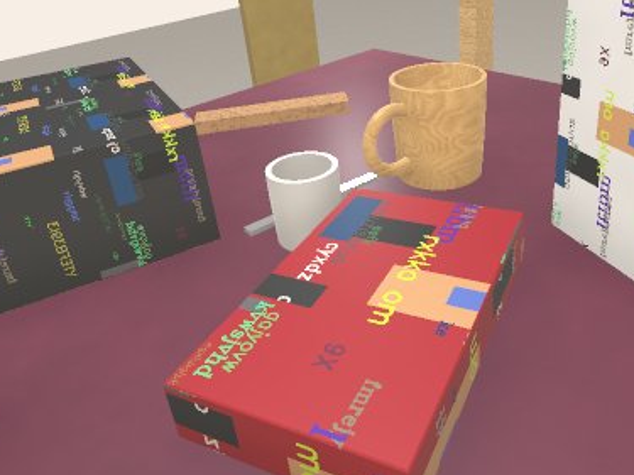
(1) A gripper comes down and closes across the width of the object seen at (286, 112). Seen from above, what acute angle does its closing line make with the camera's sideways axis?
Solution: 87 degrees
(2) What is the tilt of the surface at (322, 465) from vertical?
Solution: 0 degrees
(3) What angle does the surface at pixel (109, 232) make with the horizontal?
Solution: 90 degrees
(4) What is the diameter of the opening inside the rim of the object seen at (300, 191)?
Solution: 0.039 metres
